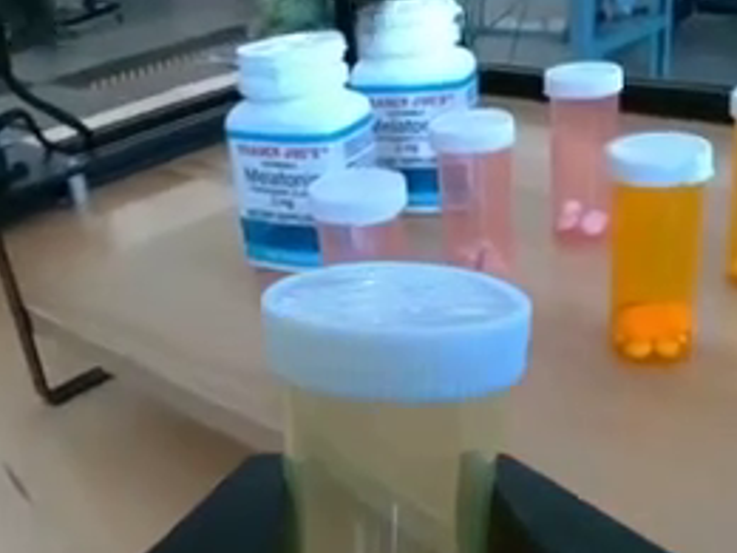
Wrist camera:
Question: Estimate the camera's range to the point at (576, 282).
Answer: 31.6 cm.

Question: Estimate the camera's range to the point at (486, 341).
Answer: 8.1 cm.

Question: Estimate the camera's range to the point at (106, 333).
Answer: 32.3 cm.

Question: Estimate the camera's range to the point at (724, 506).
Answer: 21.1 cm.

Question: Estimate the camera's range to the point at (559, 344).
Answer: 28.2 cm.

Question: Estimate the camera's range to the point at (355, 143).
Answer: 33.4 cm.

